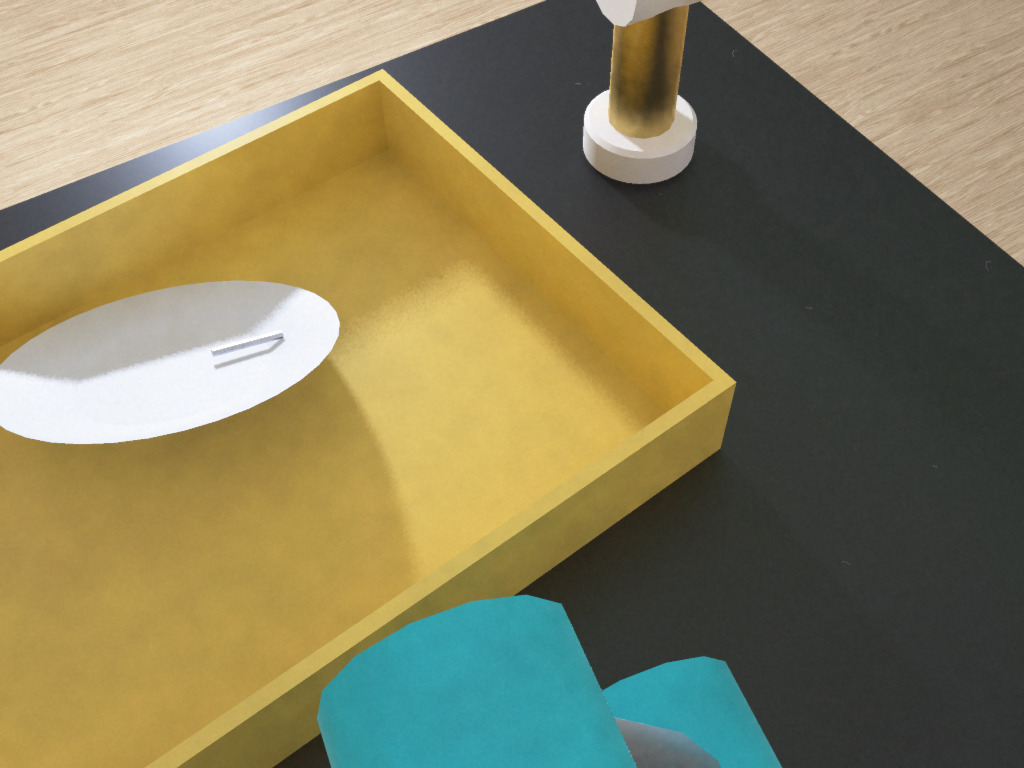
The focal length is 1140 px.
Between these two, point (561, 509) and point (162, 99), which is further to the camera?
point (162, 99)

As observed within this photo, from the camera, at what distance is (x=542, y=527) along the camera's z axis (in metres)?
0.67

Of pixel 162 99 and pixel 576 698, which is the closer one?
pixel 576 698

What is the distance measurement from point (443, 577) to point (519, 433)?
0.17 meters

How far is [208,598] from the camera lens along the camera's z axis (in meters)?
0.71

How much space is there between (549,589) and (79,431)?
0.31 metres

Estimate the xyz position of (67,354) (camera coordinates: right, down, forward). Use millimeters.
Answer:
(-314, -21, 804)

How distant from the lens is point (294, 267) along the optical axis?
880 mm

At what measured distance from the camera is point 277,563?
2.381ft

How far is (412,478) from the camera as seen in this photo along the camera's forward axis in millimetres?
763

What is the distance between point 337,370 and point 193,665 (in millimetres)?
233

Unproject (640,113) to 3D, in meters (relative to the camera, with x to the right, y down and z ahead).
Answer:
(0.101, -0.213, 0.897)

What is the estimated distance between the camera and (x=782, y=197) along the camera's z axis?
0.92 m

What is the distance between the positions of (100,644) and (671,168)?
55.7 centimetres

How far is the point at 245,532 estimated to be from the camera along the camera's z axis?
74.0 centimetres

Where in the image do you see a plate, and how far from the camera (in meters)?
(163, 362), 0.794 meters

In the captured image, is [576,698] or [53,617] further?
[53,617]

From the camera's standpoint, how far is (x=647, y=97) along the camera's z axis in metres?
0.88
